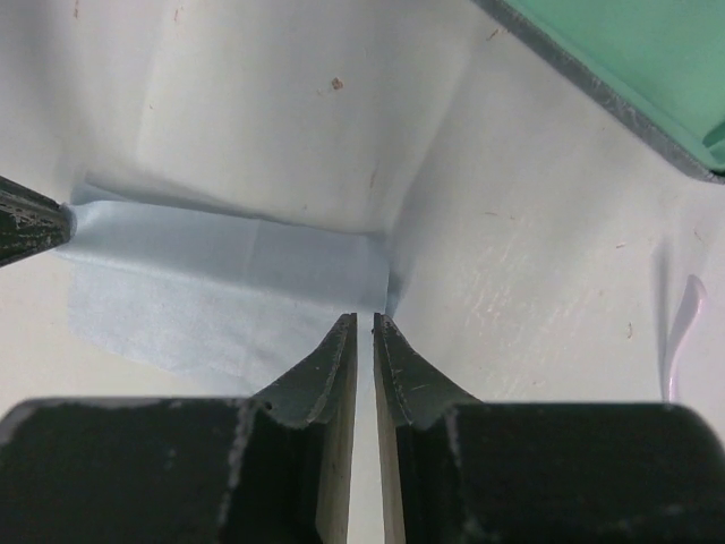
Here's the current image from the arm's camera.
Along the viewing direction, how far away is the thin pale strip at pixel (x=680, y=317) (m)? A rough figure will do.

0.16 meters from the camera.

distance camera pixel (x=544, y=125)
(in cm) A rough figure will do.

About 16 centimeters.

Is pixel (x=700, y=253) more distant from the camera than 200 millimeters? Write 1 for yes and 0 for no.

0

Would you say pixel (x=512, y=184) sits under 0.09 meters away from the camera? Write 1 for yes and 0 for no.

0

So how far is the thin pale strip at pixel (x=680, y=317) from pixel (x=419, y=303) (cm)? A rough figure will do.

I get 10 centimeters.

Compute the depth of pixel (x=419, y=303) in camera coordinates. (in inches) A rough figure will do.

That's 7 inches.

